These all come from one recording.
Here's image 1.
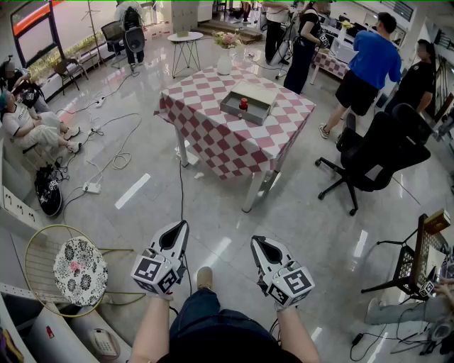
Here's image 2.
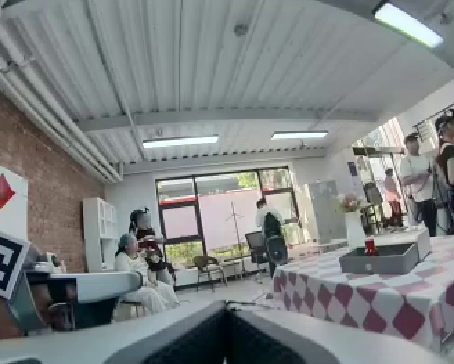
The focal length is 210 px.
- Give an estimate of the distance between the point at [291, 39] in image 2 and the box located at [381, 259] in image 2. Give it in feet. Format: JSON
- {"value_ft": 8.0}
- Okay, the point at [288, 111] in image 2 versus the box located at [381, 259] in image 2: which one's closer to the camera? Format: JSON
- {"value": "box located at [381, 259] in image 2"}
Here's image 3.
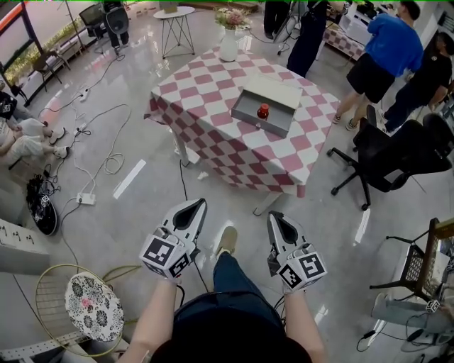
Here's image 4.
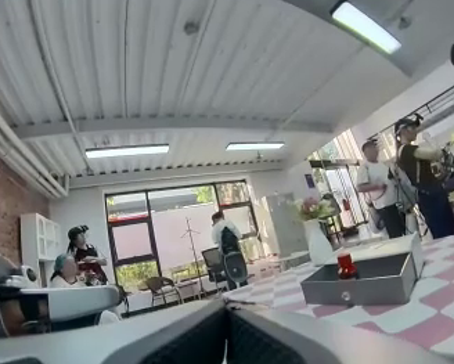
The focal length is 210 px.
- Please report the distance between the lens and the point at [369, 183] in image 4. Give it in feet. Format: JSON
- {"value_ft": 8.0}
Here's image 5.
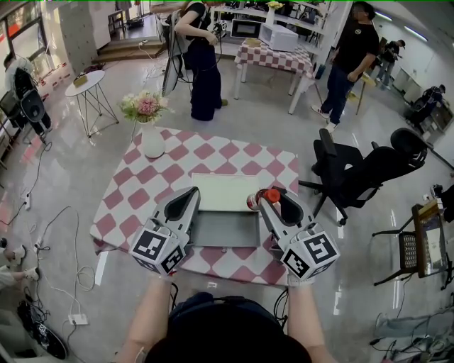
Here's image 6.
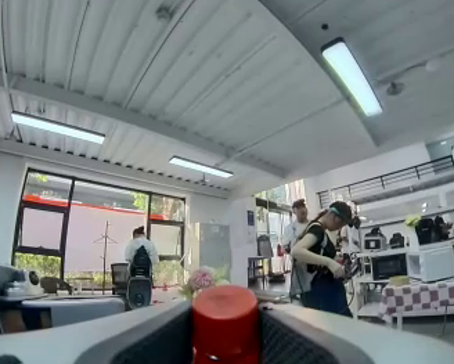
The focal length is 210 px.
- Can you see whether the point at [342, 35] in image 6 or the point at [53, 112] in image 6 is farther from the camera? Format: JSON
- {"value": "point at [53, 112] in image 6"}
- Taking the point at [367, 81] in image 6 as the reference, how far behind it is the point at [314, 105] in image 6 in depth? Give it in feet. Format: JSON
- {"value_ft": 3.0}
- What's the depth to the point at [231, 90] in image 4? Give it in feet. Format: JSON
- {"value_ft": 9.2}
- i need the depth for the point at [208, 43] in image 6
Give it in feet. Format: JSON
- {"value_ft": 5.8}
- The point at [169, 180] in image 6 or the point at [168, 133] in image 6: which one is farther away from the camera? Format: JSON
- {"value": "point at [169, 180] in image 6"}
